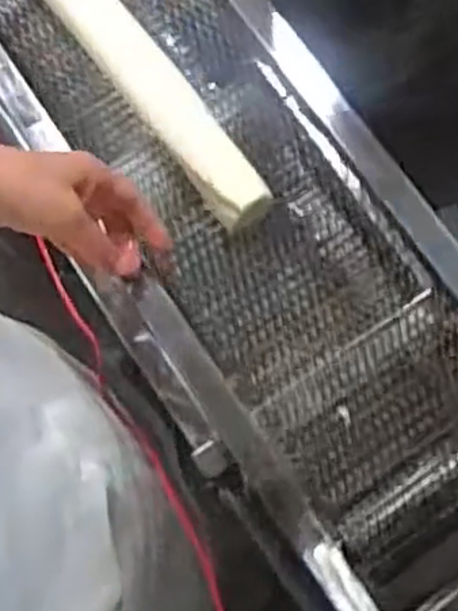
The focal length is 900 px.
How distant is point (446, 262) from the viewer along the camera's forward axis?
0.682m

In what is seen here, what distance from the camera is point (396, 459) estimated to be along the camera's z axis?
644mm

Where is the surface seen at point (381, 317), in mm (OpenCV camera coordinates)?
(116, 9, 678)

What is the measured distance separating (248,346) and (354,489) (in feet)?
0.428

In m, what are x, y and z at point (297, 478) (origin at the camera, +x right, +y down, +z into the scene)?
(0.049, 0.125, 0.645)

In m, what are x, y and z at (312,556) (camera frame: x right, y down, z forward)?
(0.058, 0.175, 0.624)

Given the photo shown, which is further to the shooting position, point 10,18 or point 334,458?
point 10,18

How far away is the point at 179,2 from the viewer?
0.758 meters

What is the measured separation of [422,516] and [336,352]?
134 mm

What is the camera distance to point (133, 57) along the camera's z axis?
0.715 metres

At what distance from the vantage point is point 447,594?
760 millimetres

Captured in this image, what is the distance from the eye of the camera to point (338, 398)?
2.169ft

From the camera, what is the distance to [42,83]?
75.7cm

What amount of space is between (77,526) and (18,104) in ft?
1.364

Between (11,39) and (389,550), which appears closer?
(389,550)

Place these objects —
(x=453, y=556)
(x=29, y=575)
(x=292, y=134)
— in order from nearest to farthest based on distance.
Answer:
(x=29, y=575) < (x=292, y=134) < (x=453, y=556)

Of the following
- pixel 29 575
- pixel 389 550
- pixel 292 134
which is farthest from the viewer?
pixel 292 134

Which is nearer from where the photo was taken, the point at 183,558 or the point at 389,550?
the point at 389,550

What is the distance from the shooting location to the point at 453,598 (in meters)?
0.758

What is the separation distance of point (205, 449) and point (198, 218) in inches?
6.87

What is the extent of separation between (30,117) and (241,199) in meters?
0.190

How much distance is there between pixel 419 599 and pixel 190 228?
0.376m

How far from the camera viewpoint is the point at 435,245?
686 mm
